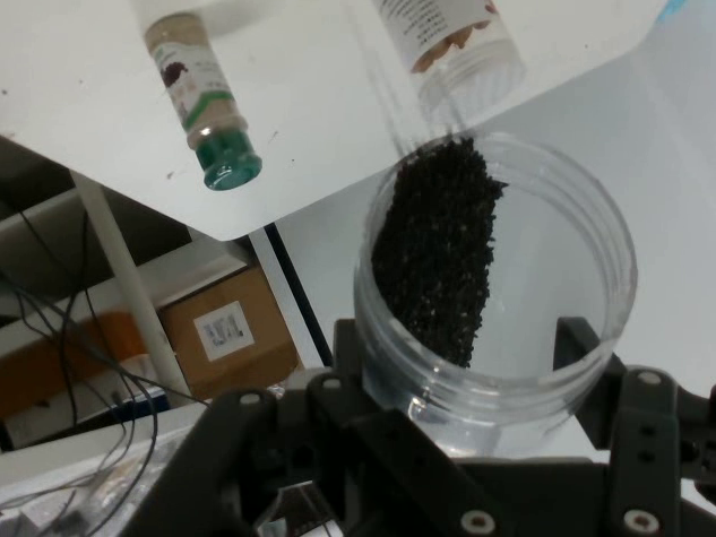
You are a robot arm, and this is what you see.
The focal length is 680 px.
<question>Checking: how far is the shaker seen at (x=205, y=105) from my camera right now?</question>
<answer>The shaker seen at (x=205, y=105) sits 40.5 cm from the camera.</answer>
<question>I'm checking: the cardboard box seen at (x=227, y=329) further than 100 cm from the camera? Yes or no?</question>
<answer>Yes</answer>
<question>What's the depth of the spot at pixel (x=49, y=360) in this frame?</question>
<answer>Measured from the camera, the spot at pixel (x=49, y=360) is 124.8 cm away.</answer>
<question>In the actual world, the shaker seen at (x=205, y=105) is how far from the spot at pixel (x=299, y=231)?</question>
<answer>A string stretched from the shaker seen at (x=205, y=105) to the spot at pixel (x=299, y=231) would measure 78.6 cm.</answer>
